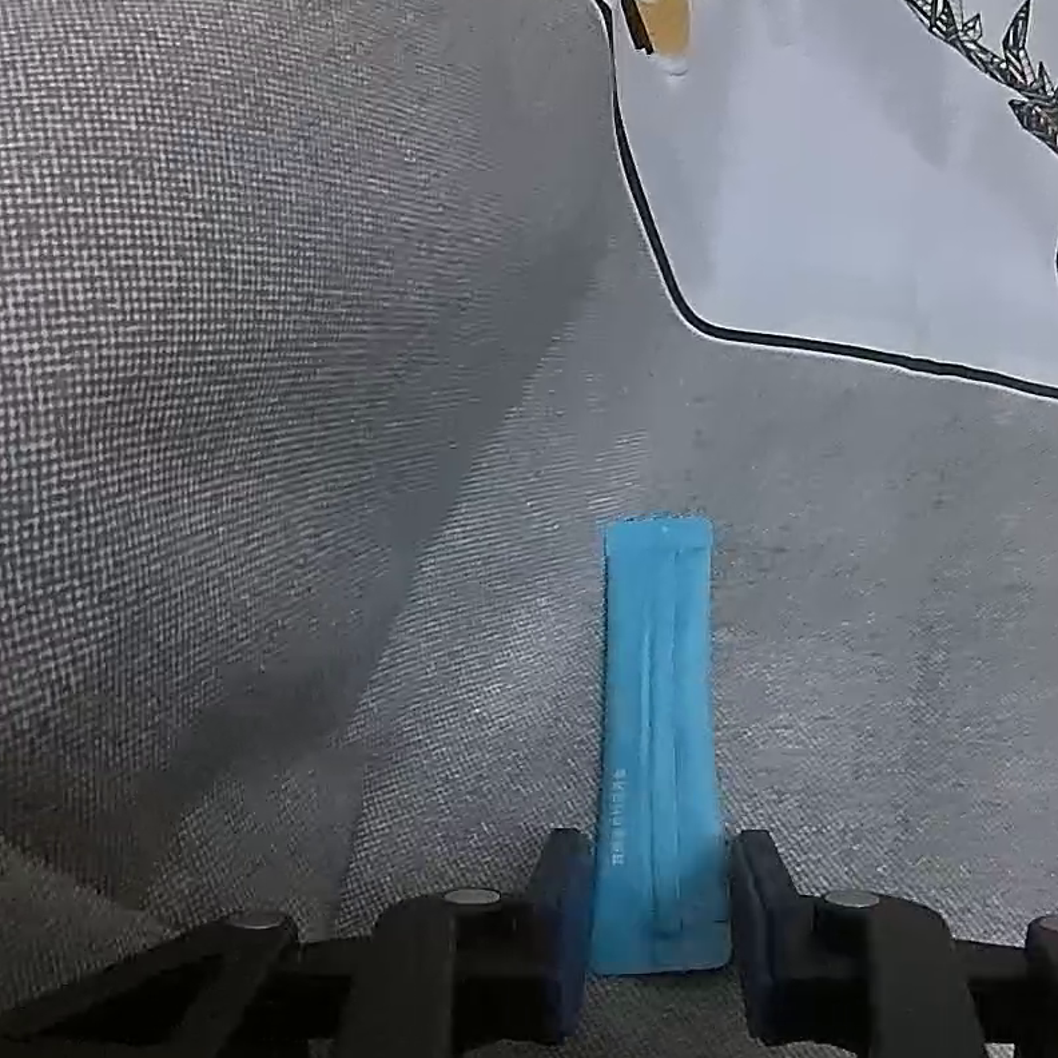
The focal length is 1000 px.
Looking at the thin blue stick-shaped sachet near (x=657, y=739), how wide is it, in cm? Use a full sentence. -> For the thin blue stick-shaped sachet near (x=657, y=739), the width is 2.1 cm.
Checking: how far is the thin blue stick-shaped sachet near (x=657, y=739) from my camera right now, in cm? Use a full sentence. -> The thin blue stick-shaped sachet near (x=657, y=739) is at a depth of 18.3 cm.
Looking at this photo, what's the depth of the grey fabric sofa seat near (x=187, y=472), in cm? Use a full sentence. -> From where the picture was taken, the grey fabric sofa seat near (x=187, y=472) is about 10.8 cm away.
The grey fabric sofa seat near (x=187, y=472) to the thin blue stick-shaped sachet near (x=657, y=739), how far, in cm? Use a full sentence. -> The vector from the grey fabric sofa seat near (x=187, y=472) to the thin blue stick-shaped sachet near (x=657, y=739) has a length of 10.2 cm.
